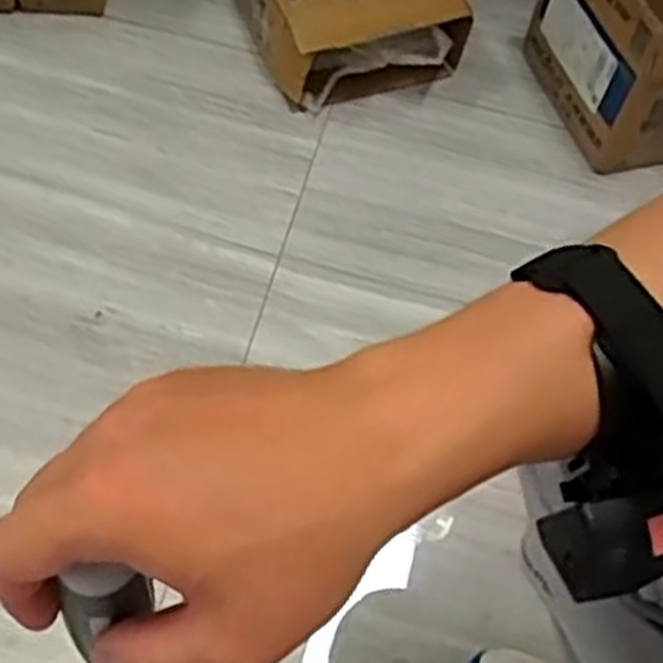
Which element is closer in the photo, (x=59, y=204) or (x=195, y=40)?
(x=59, y=204)

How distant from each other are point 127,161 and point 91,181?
0.05m

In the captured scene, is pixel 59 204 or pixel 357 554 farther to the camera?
pixel 59 204

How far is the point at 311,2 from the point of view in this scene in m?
0.94

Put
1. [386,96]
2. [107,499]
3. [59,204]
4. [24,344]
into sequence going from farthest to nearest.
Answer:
1. [386,96]
2. [59,204]
3. [24,344]
4. [107,499]

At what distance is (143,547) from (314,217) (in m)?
0.69

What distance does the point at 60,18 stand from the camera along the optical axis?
1044mm

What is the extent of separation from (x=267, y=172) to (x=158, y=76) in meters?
0.18

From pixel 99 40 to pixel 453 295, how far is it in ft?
1.67

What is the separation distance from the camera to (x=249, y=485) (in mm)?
270

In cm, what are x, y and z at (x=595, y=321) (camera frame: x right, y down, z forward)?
(8.2, -0.4, 30.0)

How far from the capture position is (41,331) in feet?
2.72

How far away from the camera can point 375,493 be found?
0.28 metres

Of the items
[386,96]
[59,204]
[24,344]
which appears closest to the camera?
[24,344]

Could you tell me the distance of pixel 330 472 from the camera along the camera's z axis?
0.901ft

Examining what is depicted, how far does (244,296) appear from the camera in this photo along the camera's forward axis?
0.87m

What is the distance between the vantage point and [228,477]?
0.888 ft

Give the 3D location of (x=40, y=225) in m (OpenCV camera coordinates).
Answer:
(-0.286, -0.104, 0.886)

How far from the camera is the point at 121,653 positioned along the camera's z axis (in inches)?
11.70

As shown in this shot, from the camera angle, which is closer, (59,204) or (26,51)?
(59,204)

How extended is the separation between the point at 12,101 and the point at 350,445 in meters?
0.83

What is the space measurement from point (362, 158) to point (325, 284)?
0.17 meters

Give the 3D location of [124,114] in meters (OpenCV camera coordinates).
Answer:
(-0.224, -0.235, 0.977)
